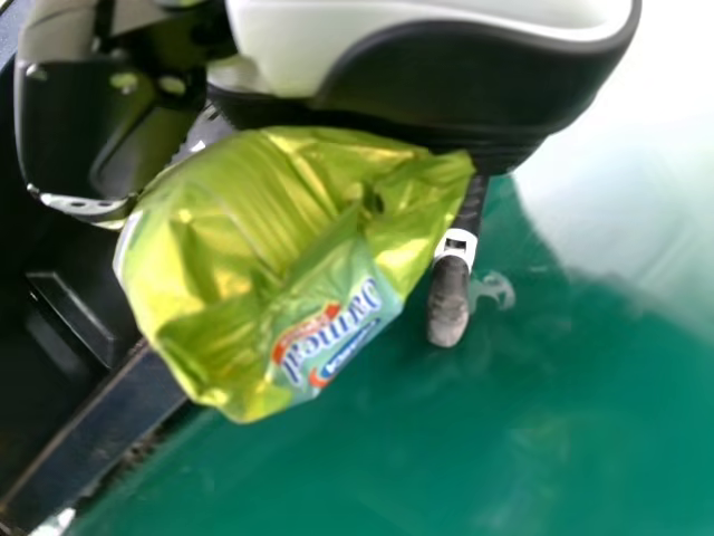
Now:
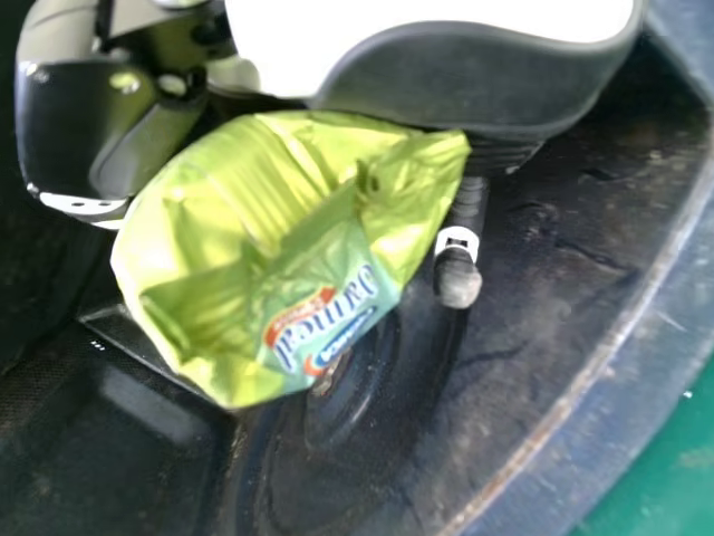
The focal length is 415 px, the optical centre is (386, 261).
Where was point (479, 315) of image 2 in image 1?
hidden
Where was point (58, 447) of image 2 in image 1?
out of view
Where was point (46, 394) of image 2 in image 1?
out of view
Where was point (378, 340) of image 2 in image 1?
hidden
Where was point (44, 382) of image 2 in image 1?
out of view
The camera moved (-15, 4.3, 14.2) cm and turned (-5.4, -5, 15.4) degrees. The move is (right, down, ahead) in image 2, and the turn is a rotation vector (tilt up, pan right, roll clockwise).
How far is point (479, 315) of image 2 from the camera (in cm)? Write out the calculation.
Same point in image 1: hidden, so can't triangulate
Estimated depth ≈ 12.9 cm
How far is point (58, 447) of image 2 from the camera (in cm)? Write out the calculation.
Same point in image 1: out of view, so can't triangulate
Estimated depth ≈ 21.2 cm
